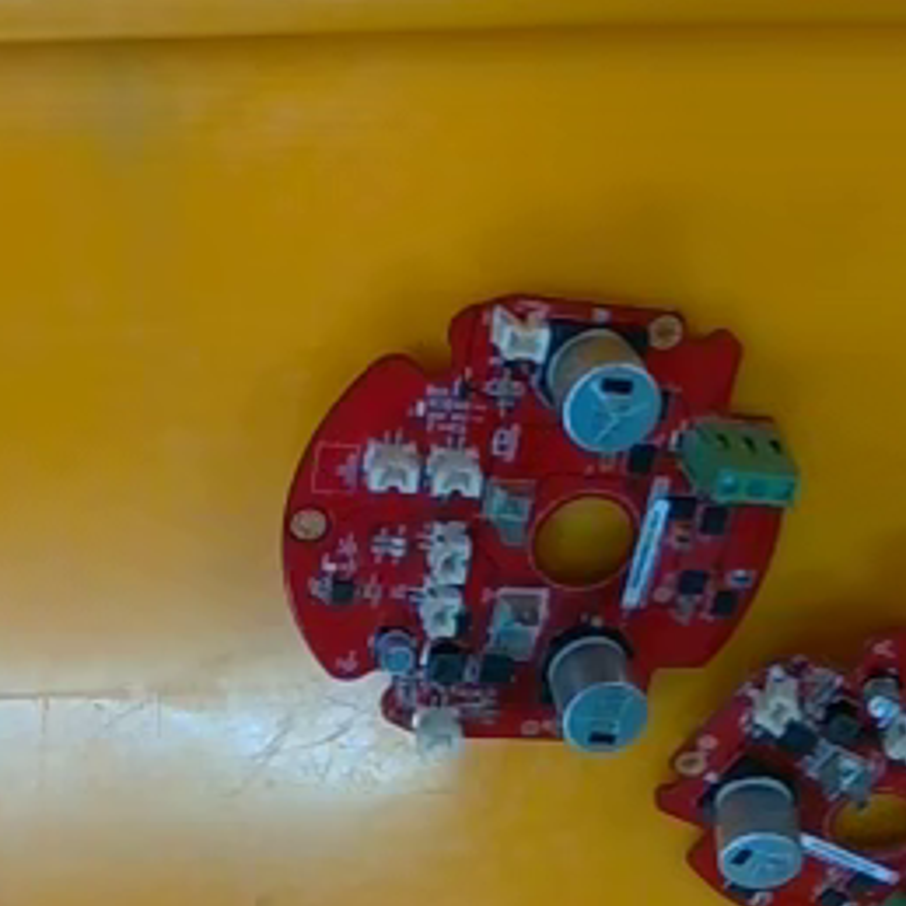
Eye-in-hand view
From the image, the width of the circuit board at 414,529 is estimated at nine centimetres.
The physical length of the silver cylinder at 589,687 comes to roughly two centimetres.
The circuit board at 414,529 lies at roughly twenty-four centimetres from the camera.
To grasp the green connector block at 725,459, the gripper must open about two centimetres.
